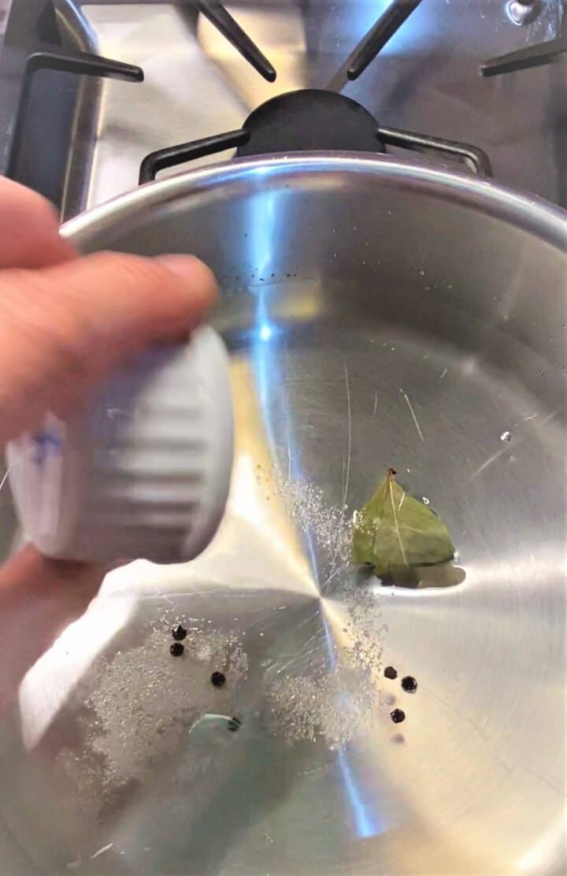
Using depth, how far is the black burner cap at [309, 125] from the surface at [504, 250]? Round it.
About 12 cm.
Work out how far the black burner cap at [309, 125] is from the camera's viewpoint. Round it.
About 65 cm.
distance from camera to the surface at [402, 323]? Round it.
About 70 cm.
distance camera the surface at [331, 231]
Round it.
About 67 cm.
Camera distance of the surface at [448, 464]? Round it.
About 67 cm.
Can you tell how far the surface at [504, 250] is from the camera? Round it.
About 64 cm.
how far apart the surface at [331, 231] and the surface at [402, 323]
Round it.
About 7 cm.
